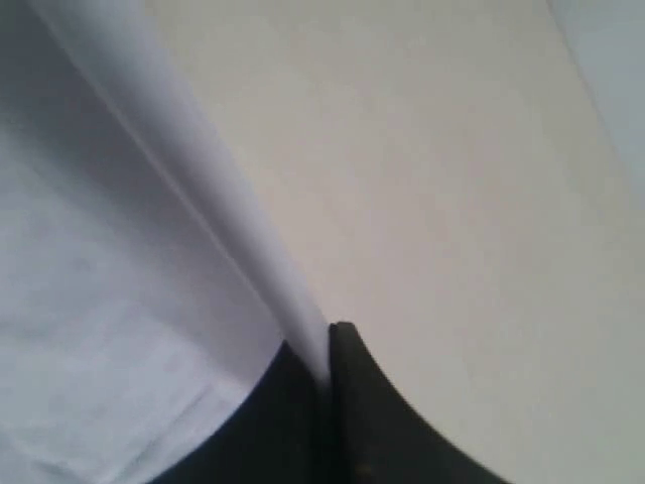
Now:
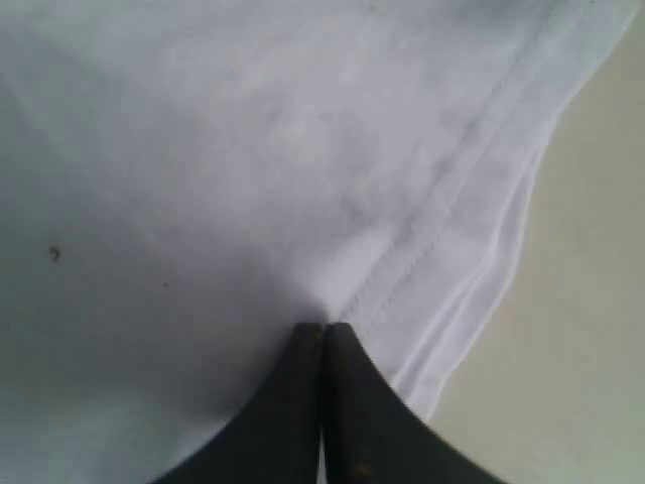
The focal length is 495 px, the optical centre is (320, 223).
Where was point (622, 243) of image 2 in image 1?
[421, 267]
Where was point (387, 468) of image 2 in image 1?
on the gripper
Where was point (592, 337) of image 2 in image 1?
[384, 316]
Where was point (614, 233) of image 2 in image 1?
[419, 259]
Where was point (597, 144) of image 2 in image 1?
[428, 202]
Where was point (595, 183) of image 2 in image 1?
[419, 225]
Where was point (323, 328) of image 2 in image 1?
on the gripper
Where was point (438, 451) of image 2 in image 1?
on the gripper
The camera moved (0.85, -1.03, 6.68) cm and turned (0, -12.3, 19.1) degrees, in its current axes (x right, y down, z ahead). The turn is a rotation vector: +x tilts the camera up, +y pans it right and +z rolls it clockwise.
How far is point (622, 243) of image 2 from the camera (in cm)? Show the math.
Match in image 1: (421, 267)
Lens distortion: small
Corrected for the turn = (421, 267) rotated by (0, 12.3, -19.1) degrees = (546, 214)
Shift in x = 546 - 622 = -76 px
Pixels from centre = 546 - 320 = 226 px
Depth = (focal length * move right - pixels from centre * move ahead) / shift = (495 * 0.85 - 226 * 6.68) / (-76) = (420.75 - 1509.68) / (-76) = -1088.93 / (-76) = 14.3 cm
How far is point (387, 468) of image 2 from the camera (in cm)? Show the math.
Match in image 1: it moves with the camera, so can't triangulate
Depth ≈ 6.3 cm
